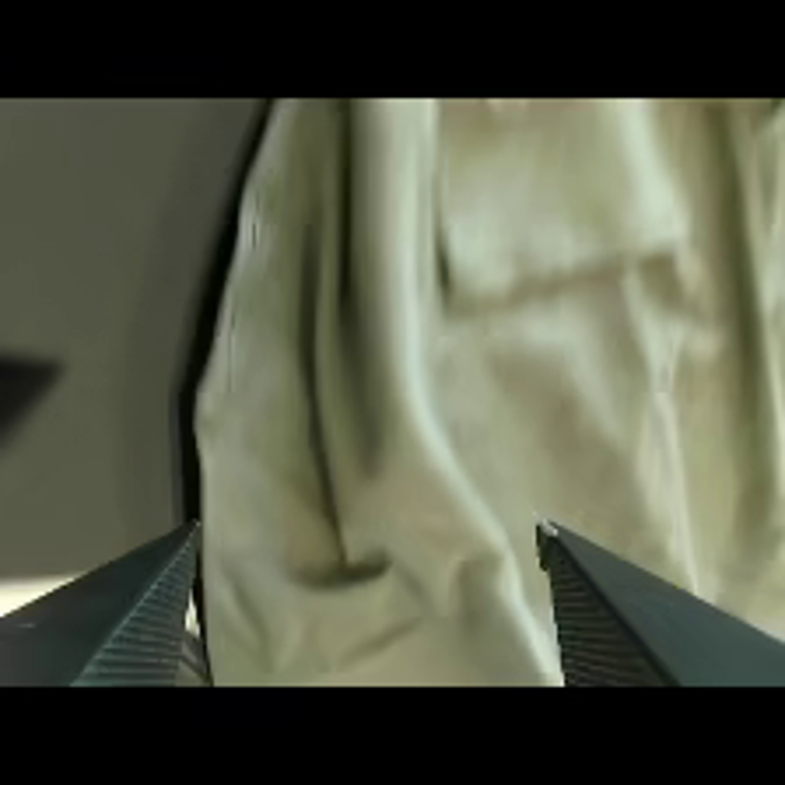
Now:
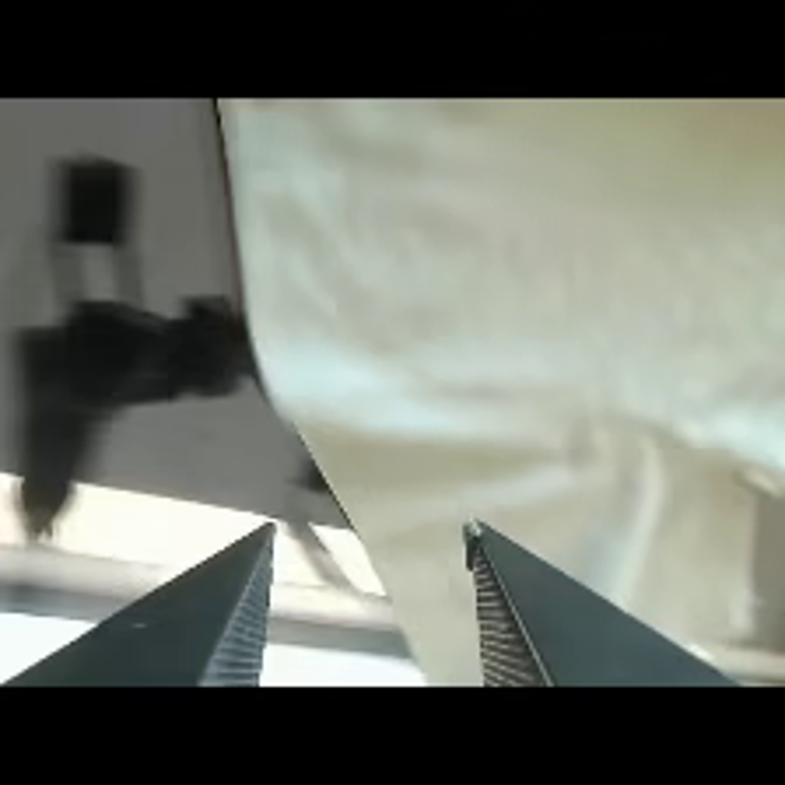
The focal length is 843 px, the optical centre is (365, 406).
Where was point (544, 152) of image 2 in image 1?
[483, 409]
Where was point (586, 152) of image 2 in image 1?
[511, 400]
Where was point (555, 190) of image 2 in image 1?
[493, 435]
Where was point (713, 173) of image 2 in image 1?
[596, 390]
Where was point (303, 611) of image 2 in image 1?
out of view
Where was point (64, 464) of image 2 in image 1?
out of view
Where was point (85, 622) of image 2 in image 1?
out of view
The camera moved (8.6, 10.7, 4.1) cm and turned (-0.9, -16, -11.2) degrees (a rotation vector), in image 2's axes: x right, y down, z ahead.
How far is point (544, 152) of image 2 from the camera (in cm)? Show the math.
Same point in image 1: (483, 409)
Lens distortion: small
Without the rotation = (483, 409) rotated by (0.9, 16, 11.2) degrees = (736, 445)
Parallax in y = 445 - 152 = 293 px
Pixels from centre = 445 - 406 = 39 px
Depth = (focal length * move down - pixels from centre * move ahead) / parallax = (843 * 10.7 - 39 * 4.1) / 293 = (9020.1 - 159.9) / 293 = 8860.2 / 293 = 30.2 cm
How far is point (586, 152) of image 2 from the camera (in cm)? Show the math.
Same point in image 1: (511, 400)
Lens distortion: small
Without the rotation = (511, 400) rotated by (0.9, 16, 11.2) degrees = (771, 441)
Parallax in y = 441 - 152 = 289 px
Pixels from centre = 441 - 406 = 35 px
Depth = (focal length * move down - pixels from centre * move ahead) / parallax = (843 * 10.7 - 35 * 4.1) / 289 = (9020.1 - 143.5) / 289 = 8876.6 / 289 = 30.7 cm
